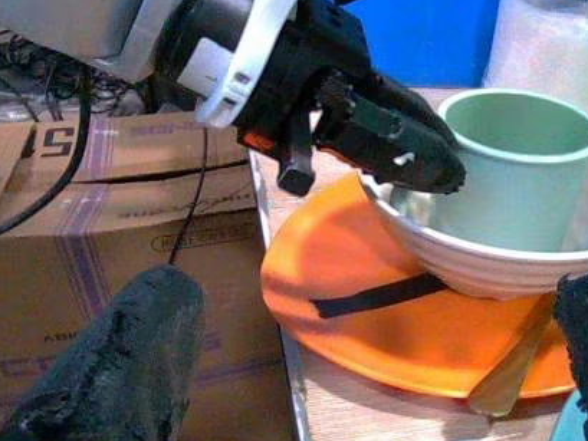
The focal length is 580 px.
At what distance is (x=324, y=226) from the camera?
365 millimetres

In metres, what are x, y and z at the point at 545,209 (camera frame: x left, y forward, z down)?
(-0.118, 0.264, -0.005)

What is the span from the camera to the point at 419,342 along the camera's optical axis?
0.899 feet

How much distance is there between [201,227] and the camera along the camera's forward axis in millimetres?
732

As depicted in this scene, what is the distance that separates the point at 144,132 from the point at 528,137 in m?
0.713

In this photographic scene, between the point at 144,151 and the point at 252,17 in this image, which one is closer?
the point at 252,17

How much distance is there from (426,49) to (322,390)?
39.5cm

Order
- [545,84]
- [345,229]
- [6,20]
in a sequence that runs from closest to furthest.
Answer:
[6,20], [345,229], [545,84]

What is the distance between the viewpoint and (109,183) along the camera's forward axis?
81.7 centimetres

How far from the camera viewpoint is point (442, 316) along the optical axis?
0.953ft

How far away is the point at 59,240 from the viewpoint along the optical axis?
28.74 inches

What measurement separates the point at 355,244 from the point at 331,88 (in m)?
0.157

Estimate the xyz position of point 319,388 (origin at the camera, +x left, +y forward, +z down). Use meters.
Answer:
(-0.012, 0.269, 0.079)

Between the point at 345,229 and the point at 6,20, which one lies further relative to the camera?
the point at 345,229

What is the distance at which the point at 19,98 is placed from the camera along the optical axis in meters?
1.166

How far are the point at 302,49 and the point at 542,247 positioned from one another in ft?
0.510

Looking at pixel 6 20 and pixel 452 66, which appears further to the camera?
pixel 452 66

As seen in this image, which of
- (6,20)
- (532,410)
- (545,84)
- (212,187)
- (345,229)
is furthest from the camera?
(212,187)

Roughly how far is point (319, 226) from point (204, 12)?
0.600 feet

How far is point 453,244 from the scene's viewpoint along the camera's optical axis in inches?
9.94

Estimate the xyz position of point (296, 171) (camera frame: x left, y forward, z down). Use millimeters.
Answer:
(-1, 205, -17)

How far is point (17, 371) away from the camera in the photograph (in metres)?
0.828
